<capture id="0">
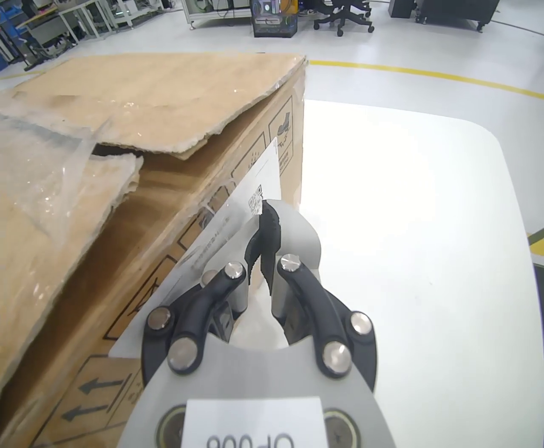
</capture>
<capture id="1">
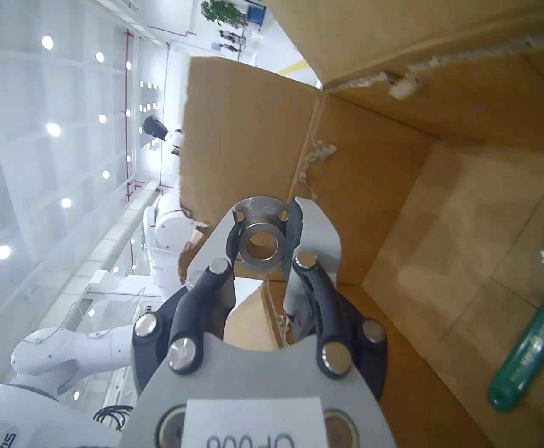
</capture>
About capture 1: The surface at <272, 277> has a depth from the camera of 0.25 meters.
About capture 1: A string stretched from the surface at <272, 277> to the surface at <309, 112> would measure 0.18 meters.
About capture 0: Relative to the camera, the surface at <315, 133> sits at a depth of 0.34 meters.
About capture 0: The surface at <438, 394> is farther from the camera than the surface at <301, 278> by 0.07 meters.
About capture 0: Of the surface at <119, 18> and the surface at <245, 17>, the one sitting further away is the surface at <119, 18>.
